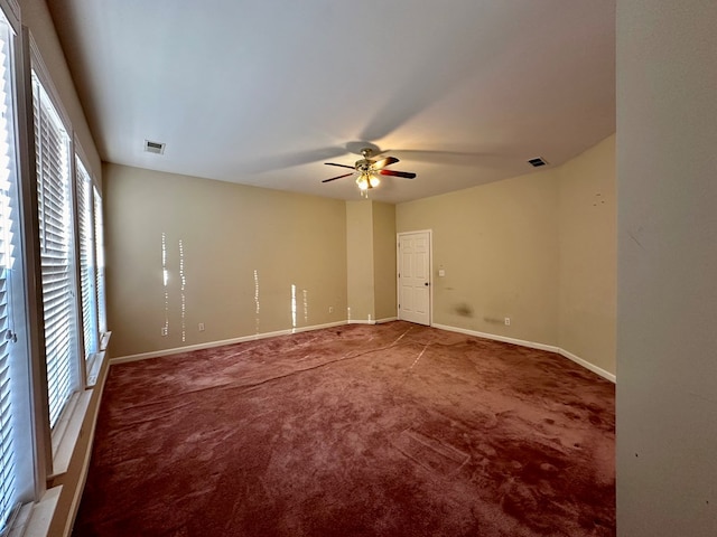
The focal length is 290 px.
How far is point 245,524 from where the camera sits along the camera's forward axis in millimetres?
1519

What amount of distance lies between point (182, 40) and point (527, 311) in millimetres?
5005

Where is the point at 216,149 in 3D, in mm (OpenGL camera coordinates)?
(-1615, 1360, -3352)

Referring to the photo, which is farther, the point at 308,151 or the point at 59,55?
the point at 308,151

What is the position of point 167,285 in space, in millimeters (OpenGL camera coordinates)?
(-2707, -246, -4168)

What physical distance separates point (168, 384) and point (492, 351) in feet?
13.6

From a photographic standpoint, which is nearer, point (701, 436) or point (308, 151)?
point (701, 436)

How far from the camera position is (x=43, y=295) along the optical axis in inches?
53.8

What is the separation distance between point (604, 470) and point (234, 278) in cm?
472

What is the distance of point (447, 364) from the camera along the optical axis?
12.5ft

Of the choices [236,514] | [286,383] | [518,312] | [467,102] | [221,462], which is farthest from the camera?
[518,312]

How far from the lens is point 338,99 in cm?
237

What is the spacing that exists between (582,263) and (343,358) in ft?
10.9

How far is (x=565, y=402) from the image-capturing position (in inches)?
108

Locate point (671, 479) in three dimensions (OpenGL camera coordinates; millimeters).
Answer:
(671, -452, -630)

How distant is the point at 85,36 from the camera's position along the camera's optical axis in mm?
1741

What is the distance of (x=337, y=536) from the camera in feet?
4.76

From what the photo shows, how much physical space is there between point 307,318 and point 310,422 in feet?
10.7

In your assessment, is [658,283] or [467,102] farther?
[467,102]

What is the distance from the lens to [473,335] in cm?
520

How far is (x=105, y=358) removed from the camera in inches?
129

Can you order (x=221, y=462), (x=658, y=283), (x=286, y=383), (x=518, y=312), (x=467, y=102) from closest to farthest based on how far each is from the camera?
(x=658, y=283) → (x=221, y=462) → (x=467, y=102) → (x=286, y=383) → (x=518, y=312)

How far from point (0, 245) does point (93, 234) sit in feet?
7.81
